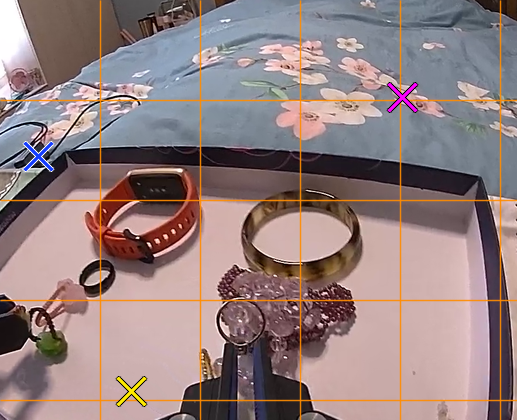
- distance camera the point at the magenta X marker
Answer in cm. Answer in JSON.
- {"value_cm": 50.8}
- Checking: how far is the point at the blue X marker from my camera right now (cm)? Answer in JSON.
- {"value_cm": 62.3}
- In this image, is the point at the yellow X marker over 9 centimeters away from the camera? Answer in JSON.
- {"value": true}
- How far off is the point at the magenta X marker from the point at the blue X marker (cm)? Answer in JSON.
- {"value_cm": 67.0}
